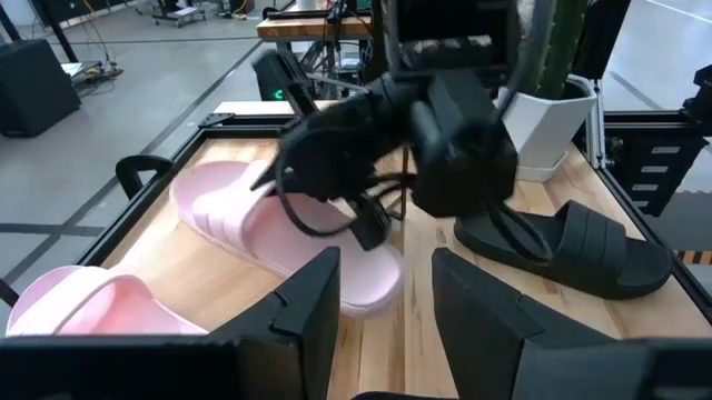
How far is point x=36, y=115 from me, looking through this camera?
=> 2.92 metres.
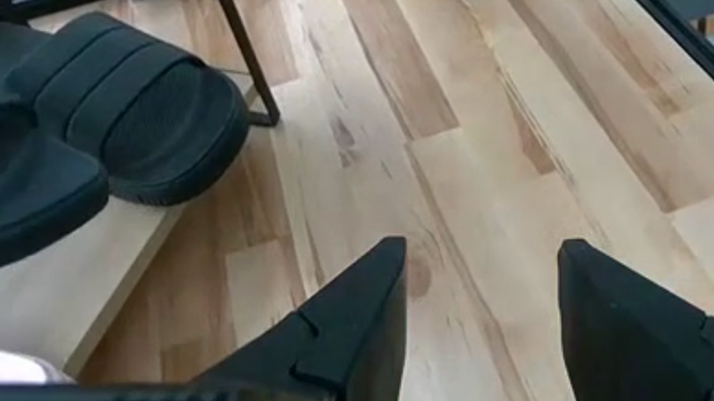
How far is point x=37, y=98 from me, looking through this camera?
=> 0.36 metres.
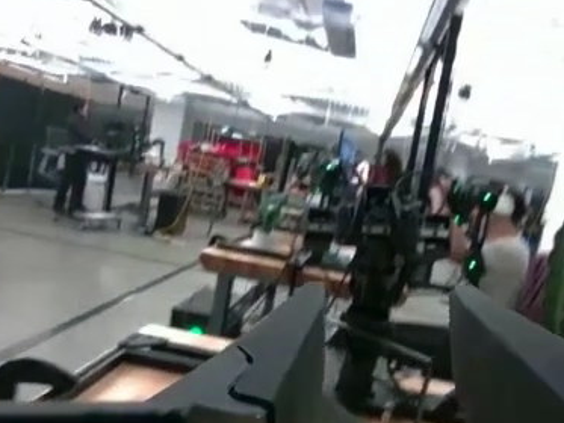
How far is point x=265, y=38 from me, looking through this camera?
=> 5.82 metres.
